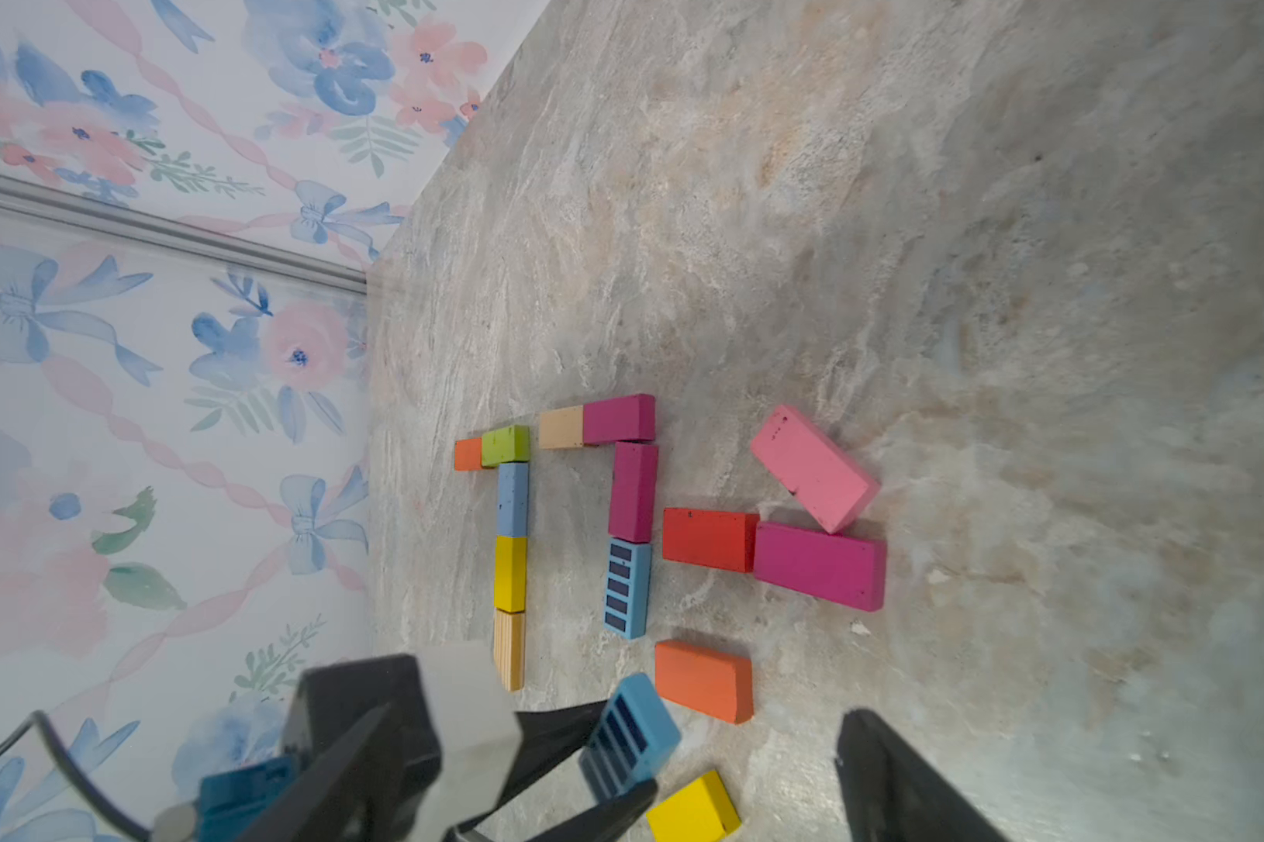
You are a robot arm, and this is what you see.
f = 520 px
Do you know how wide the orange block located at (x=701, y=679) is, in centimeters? Something like 3.5 cm.
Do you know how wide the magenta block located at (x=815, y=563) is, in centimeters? Something like 2.8 cm.
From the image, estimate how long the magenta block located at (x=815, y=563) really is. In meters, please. Maybe 0.062 m.
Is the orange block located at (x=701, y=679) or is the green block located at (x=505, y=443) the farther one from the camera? Probably the green block.
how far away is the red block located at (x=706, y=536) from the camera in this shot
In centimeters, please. Close to 30.2 cm.
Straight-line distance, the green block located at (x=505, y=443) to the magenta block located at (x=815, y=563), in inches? approx 12.1 in
